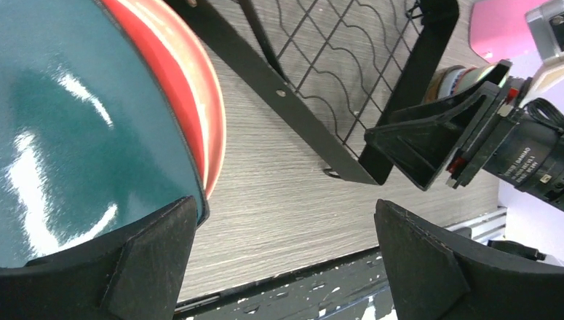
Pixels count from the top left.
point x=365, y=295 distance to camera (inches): 17.6
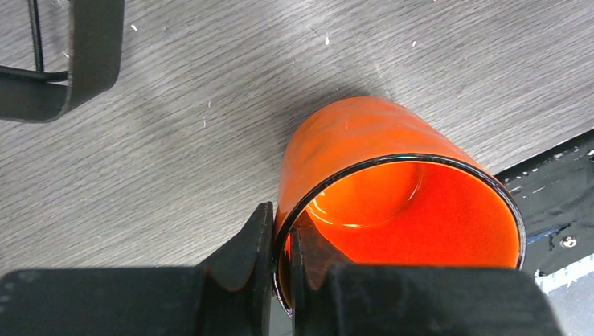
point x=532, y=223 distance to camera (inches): 10.4
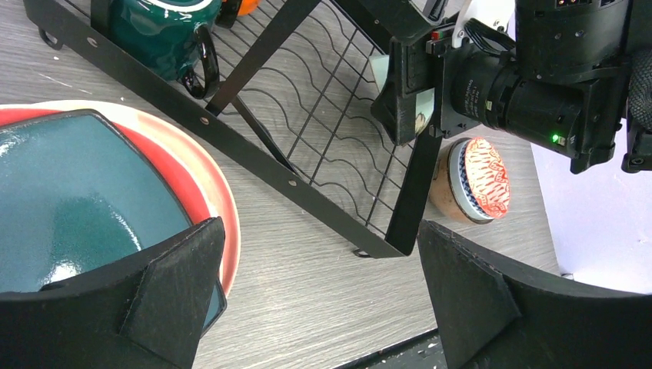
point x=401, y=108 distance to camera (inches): 11.8
